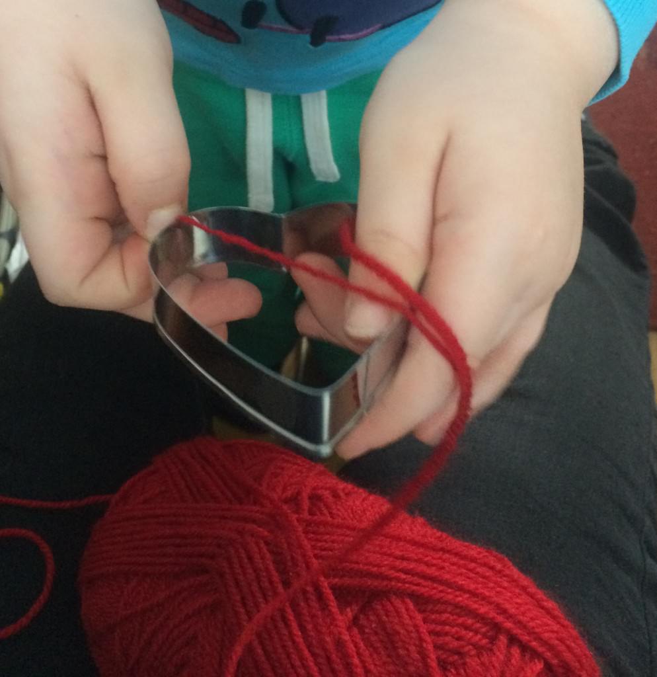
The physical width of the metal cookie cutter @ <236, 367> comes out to 6.2 cm.
